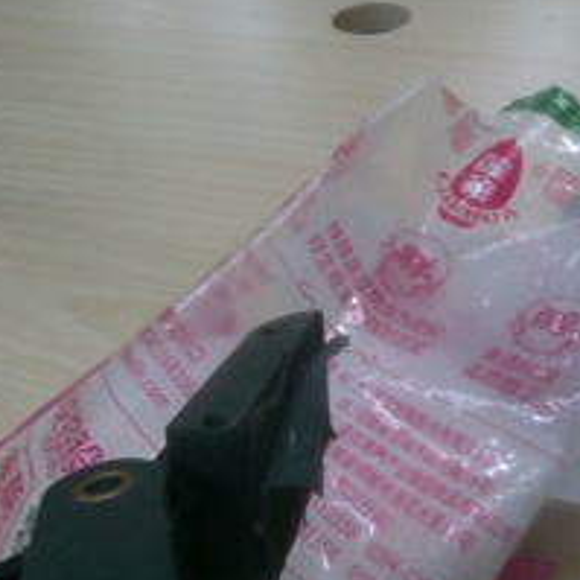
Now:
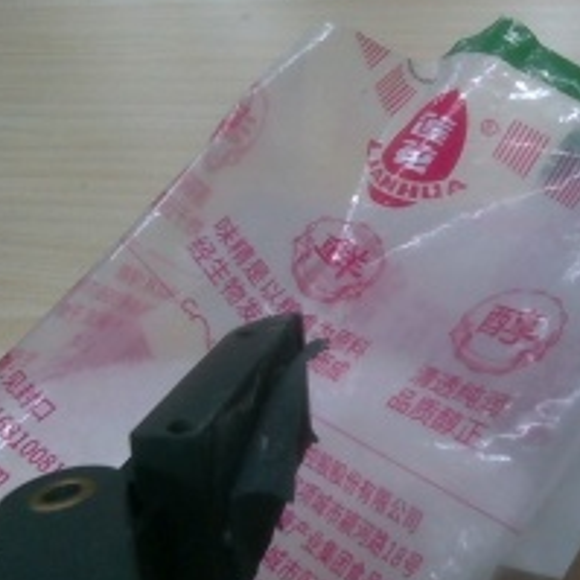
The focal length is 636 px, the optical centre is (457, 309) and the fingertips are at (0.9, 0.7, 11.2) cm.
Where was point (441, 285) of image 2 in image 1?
[498, 289]
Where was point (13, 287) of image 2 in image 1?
[85, 270]
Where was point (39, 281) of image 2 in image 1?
[110, 267]
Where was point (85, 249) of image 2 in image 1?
[155, 242]
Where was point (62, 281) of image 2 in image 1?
[134, 268]
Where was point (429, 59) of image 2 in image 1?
[489, 112]
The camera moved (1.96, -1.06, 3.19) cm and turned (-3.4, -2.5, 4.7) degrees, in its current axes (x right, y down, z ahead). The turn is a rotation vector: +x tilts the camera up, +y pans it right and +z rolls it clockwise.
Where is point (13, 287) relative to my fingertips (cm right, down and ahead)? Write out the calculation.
In image 1: (85, 270)
Lens distortion: small
With the camera's turn undone = (85, 270) rotated by (3.4, 2.5, -4.7) degrees = (117, 262)
Disparity in x = 117 − 13 = 104 px
Pixels from centre = 117 − 457 = -340 px
Depth = (focal length × move right − pixels from centre × move ahead) / disparity = (636 × 1.96 − (-340) × 3.19) / 104 = (1246.56 − (-1084.6)) / 104 = 2331.16 / 104 = 22.4 cm
Right of the camera ≈ -15.8 cm
Down from the camera ≈ -0.8 cm
Offset = (right, down, depth) − fingertips = (-15.8, -0.8, 22.4) − (0.9, 0.7, 11.2) = (-16.7, -1.5, 11.2) cm
Between the fingers? no
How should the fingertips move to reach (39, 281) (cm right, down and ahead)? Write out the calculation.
In image 1: (110, 267)
Lens distortion: small
With the camera's turn undone = (110, 267) rotated by (3.4, 2.5, -4.7) degrees = (140, 257)
Disparity in x = 140 − 39 = 101 px
Pixels from centre = 140 − 457 = -317 px
Depth = (focal length × move right − pixels from centre × move ahead) / disparity = (636 × 1.96 − (-317) × 3.19) / 101 = (1246.56 − (-1011.23)) / 101 = 2257.79 / 101 = 22.4 cm
Right of the camera ≈ -14.9 cm
Down from the camera ≈ -1.0 cm
Offset = (right, down, depth) − fingertips = (-14.9, -1.0, 22.4) − (0.9, 0.7, 11.2) = (-15.8, -1.7, 11.2) cm
Between the fingers? no
